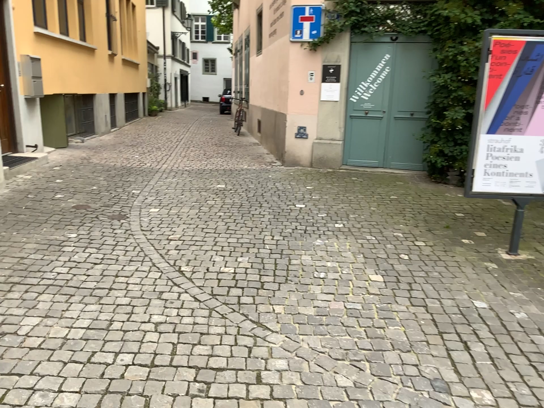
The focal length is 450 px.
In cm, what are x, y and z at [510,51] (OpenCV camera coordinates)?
(198, -125, 368)

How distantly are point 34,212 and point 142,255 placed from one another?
1620mm

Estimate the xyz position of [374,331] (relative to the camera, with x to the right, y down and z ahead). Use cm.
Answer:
(66, 79, 282)

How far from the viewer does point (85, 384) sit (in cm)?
215

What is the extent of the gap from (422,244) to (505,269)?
0.74 metres

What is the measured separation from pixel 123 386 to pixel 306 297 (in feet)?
4.71

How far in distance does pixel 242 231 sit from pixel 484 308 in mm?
2266

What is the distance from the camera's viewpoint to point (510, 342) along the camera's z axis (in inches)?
109

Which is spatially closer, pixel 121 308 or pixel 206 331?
pixel 206 331

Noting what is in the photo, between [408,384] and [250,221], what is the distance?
276 centimetres

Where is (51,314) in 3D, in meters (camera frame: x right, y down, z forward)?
(-1.31, 0.67, 2.74)

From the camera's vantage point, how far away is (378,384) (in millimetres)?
2320

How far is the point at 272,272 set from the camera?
360 cm

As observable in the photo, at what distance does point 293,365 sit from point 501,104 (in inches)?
112

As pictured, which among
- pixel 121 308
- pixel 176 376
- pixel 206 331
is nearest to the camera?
pixel 176 376

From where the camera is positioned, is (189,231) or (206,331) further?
(189,231)

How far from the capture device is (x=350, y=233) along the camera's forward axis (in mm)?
4527

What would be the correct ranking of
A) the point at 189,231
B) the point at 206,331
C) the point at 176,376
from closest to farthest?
the point at 176,376, the point at 206,331, the point at 189,231

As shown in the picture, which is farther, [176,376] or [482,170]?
[482,170]

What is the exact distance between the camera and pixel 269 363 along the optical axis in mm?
2439

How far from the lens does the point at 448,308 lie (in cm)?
316

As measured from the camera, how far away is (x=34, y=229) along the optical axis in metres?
4.16

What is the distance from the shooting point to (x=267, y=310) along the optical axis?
118 inches
